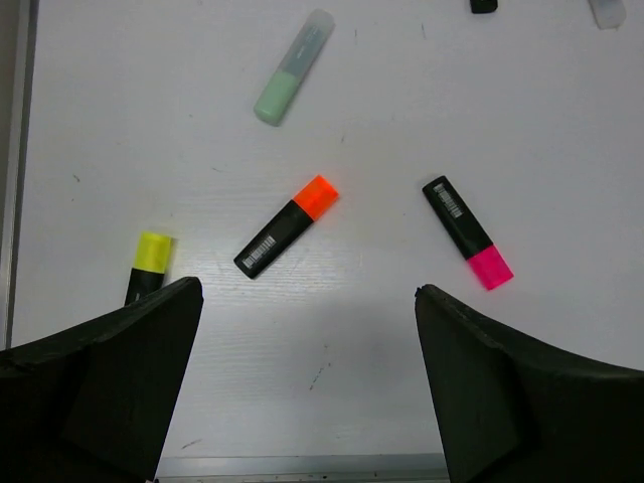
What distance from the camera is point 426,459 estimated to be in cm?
32.0

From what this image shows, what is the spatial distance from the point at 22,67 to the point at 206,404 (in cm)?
35.3

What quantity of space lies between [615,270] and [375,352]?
0.221 m

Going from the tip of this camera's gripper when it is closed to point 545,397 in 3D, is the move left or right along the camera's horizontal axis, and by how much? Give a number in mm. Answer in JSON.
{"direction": "right", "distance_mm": 42}

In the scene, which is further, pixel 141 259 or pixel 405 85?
pixel 405 85

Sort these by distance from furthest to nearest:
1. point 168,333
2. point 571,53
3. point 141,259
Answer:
point 571,53
point 141,259
point 168,333

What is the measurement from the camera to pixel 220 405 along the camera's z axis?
325 mm

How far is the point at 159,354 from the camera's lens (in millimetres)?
115

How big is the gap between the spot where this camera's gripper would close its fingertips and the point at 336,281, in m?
0.191

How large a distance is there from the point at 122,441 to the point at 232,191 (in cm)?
27.3

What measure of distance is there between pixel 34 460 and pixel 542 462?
8.8 centimetres

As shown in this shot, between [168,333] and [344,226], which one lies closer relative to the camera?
[168,333]

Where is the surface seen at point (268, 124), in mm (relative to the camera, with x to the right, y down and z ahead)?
(-49, -109, 357)

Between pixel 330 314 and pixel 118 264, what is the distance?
0.188 meters

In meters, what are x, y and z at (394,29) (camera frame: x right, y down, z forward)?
(0.069, -0.203, 0.370)

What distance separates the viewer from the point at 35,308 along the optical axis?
1.099 feet

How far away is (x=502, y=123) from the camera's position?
14.08 inches

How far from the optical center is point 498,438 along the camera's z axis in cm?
7.9

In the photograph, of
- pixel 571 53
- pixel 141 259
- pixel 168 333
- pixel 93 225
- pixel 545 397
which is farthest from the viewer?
pixel 571 53

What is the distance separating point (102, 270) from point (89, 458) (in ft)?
0.968

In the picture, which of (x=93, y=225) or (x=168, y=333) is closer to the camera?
(x=168, y=333)

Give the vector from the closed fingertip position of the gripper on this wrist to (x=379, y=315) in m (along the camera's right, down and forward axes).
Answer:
(0.055, 0.043, 0.185)

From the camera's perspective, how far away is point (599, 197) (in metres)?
0.349

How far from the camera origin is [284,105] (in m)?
0.352

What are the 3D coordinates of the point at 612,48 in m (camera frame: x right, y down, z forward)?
(0.273, -0.185, 0.368)

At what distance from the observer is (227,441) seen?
1.056ft

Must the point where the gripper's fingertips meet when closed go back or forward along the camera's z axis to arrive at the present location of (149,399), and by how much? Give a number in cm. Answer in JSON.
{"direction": "back", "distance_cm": 4.1}
